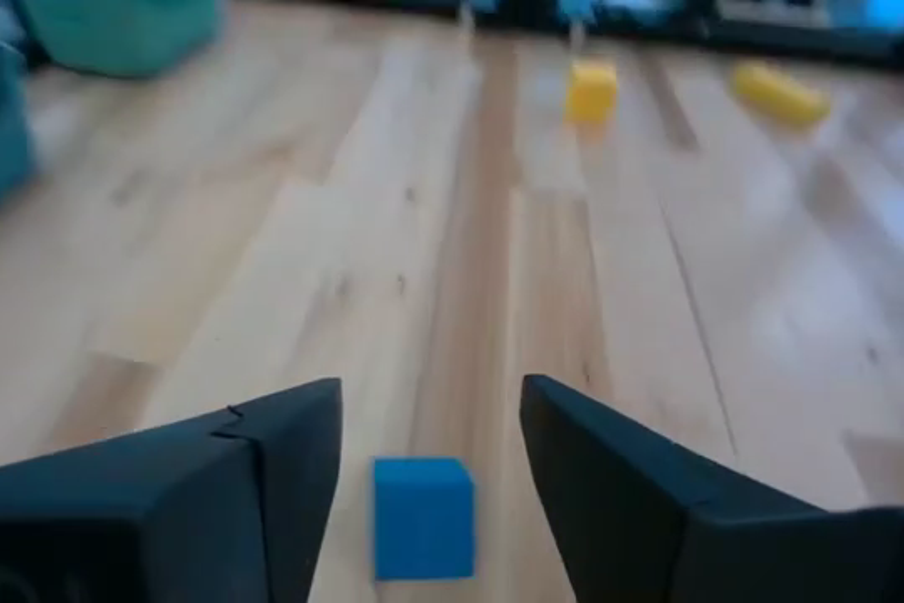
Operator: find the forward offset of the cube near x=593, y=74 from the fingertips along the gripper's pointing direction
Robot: 32.3cm
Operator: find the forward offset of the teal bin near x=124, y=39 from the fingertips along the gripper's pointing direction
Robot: 31.7cm
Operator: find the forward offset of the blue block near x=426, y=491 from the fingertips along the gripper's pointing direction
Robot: 4.4cm
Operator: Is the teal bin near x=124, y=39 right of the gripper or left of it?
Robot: left
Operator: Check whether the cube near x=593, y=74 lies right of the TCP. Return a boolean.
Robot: true
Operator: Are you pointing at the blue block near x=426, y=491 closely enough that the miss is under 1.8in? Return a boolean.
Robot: false
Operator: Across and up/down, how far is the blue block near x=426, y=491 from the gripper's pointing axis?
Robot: right 0.4cm, then down 5.7cm
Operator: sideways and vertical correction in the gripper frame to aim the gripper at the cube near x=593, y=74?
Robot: right 14.1cm, then up 8.0cm
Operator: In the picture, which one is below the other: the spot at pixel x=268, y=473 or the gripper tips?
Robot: the spot at pixel x=268, y=473
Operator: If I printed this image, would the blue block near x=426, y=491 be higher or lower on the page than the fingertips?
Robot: lower
